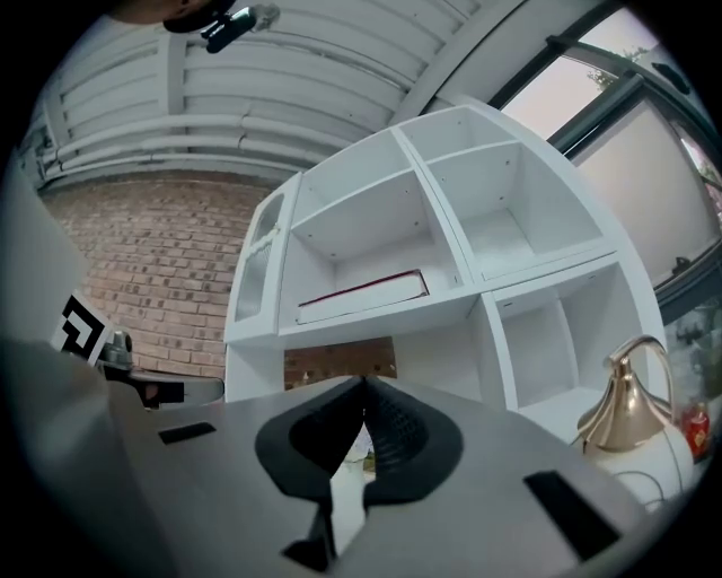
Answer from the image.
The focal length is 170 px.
- Please determine how far apart the book @ 364,297 and pixel 358,348 are.
(A) 439 mm (B) 260 mm (C) 741 mm
- C
- From where this photo was taken, how far away is the book @ 364,297?
(A) 306 mm (B) 1223 mm (C) 612 mm
- A
- Next, the distance between pixel 448,351 and pixel 386,359.
(A) 240 mm (B) 398 mm (C) 660 mm
- B
